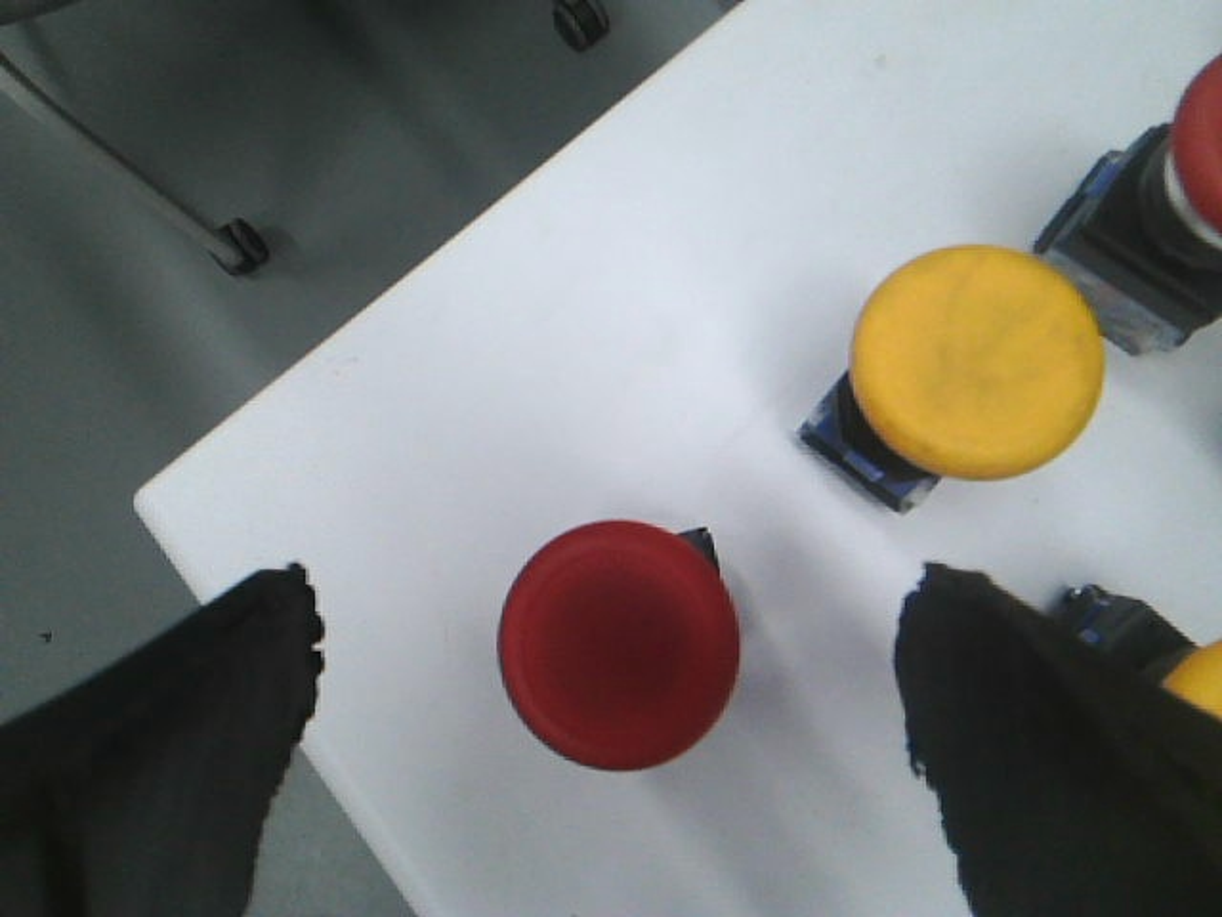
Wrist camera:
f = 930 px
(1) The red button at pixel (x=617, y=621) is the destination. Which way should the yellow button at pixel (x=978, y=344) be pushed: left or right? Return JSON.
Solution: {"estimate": "left"}
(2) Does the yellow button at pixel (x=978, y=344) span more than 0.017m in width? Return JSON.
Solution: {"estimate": true}
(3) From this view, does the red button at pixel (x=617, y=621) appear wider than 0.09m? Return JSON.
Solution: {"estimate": false}
